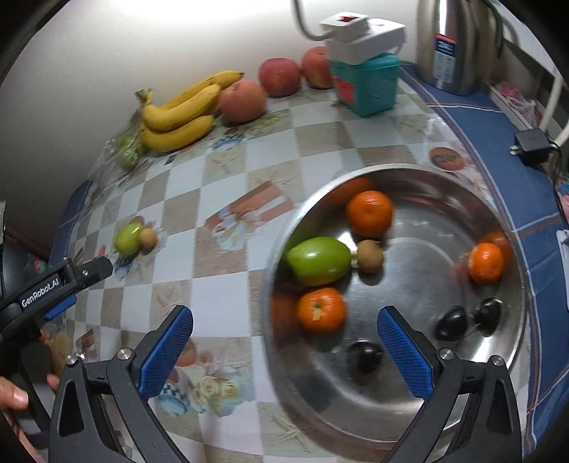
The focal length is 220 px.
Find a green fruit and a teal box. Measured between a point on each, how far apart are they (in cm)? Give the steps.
Green fruit: pixel (319, 261), depth ≈ 15.6 cm
Teal box: pixel (366, 87), depth ≈ 20.6 cm
Difference across the image ≈ 22.2 cm
Depth difference = 20.6 - 15.6 = 5.0 cm
Straight-line distance = √(difference across the image² + depth difference²) = √(22.2² + 5.0²) = 22.8 cm
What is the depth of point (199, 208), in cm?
25.8
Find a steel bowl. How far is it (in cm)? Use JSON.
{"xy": [441, 217], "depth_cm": 17.1}
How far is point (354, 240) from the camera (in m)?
0.191
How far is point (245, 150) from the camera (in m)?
0.275
